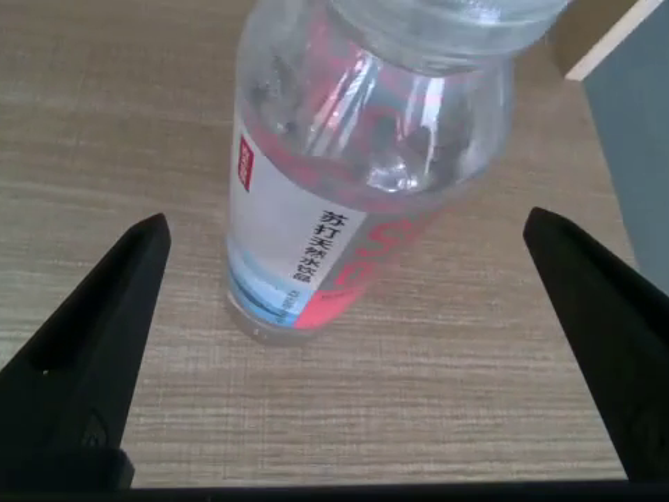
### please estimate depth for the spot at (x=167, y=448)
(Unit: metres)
Its depth is about 0.193 m.

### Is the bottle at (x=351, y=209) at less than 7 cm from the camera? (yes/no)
no

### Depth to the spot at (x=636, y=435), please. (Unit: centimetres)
Estimated at 8.6 cm.

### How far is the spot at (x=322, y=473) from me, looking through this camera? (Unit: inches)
8.1 in from the camera.

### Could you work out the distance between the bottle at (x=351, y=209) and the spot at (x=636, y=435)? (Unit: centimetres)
My estimate is 7.3 cm.

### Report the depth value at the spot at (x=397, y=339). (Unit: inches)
9.5 in or so.

